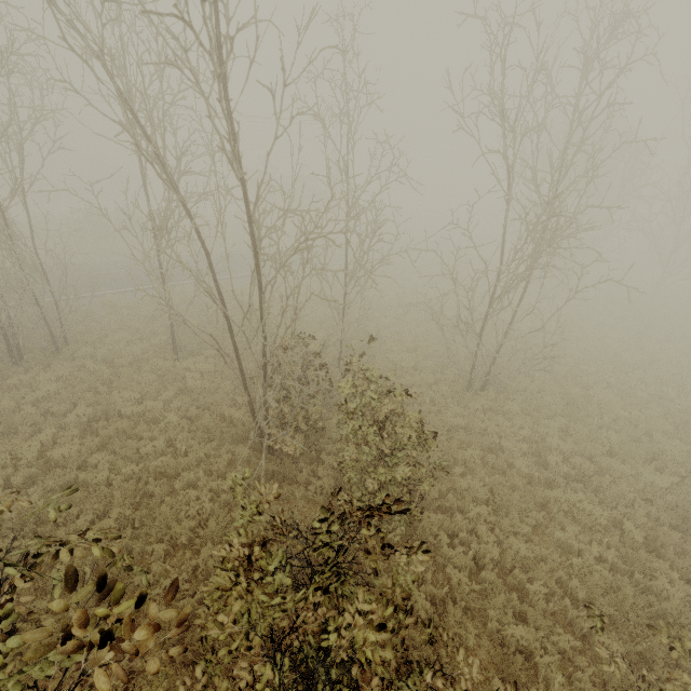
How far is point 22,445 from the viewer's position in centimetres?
873

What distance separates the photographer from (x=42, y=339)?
12.4 meters

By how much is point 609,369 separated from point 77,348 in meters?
21.7

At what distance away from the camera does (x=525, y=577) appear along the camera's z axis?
678cm

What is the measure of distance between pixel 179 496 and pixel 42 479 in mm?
3308

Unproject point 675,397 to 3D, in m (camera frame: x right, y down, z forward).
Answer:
(12.91, 2.05, 13.52)

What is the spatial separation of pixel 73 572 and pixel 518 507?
29.1ft

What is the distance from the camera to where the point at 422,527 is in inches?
304

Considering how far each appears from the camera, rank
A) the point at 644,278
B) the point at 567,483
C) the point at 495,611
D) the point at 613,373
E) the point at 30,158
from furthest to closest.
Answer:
the point at 30,158, the point at 644,278, the point at 613,373, the point at 567,483, the point at 495,611

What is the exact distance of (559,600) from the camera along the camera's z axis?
670 cm

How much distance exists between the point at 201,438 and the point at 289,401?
9.57ft

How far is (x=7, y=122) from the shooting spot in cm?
973

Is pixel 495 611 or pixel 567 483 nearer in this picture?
pixel 495 611

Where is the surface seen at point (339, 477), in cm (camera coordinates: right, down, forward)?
(-15, 326, 852)

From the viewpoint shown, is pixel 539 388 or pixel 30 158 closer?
pixel 539 388

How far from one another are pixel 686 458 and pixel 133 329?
20.0 m

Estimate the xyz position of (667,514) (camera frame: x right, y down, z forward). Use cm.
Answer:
(793, 416, 850)

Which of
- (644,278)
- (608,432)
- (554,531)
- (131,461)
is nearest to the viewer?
(554,531)

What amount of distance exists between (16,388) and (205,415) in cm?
693

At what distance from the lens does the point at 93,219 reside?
2852 cm

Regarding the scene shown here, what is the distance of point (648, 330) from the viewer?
19.4 m

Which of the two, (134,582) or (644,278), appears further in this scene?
(644,278)

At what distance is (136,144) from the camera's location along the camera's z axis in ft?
21.7
